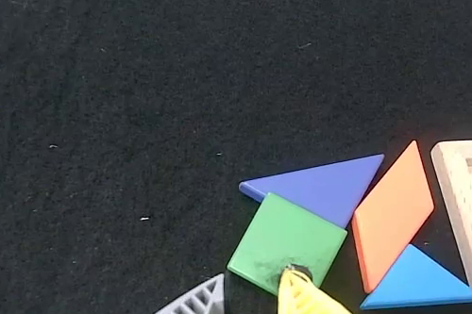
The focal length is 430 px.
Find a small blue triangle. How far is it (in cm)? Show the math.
Pixel: (415, 281)
Edges: (415, 247), (419, 306)
Span in pixels = √((419 − 415)² + (306 − 247)²) = 59 px
Actual span ≈ 2.3 cm
Depth = focal length × actual span / span in pixels = 430 × 2.3 / 59 = 16.8 cm
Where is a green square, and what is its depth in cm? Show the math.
Pixel: (285, 234)
Edges: (247, 230), (327, 271)
Span in pixels = √((327 − 247)² + (271 − 230)²) = 90 px
Actual span ≈ 3.3 cm
Depth = focal length × actual span / span in pixels = 430 × 3.3 / 90 = 15.8 cm
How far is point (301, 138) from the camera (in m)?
0.196
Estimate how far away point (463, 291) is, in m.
0.164
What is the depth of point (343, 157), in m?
0.193
